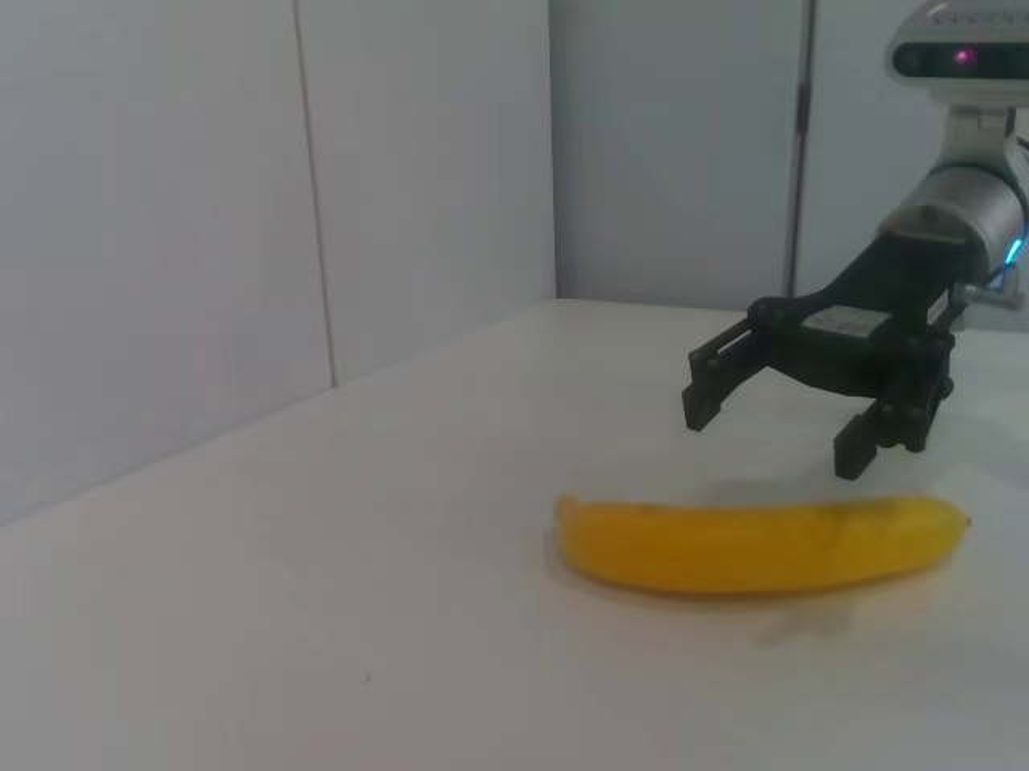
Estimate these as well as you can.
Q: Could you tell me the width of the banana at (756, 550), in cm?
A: 4
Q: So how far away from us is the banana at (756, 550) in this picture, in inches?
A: 16
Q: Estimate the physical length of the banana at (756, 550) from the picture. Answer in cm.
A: 18
